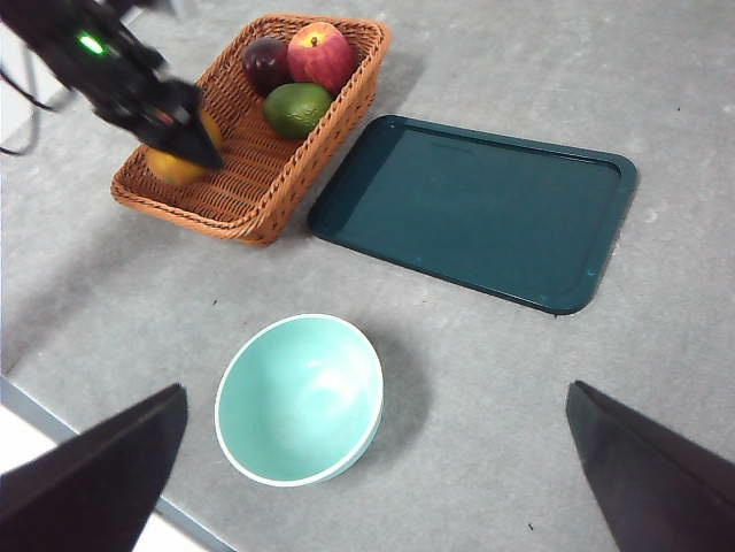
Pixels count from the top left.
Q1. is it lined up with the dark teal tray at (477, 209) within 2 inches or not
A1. no

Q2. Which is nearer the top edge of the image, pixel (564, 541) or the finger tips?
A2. the finger tips

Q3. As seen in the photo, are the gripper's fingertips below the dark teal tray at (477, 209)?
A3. yes

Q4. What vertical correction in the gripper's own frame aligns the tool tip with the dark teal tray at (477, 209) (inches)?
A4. down: 1.6 inches

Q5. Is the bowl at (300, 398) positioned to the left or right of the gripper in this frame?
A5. left

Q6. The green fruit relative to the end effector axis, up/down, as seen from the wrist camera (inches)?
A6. up: 1.5 inches

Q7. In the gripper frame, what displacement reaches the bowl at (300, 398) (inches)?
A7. left: 2.4 inches; down: 6.5 inches; forward: 9.4 inches

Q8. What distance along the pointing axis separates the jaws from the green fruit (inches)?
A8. 17.1 inches

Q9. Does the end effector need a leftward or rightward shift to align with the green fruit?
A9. left

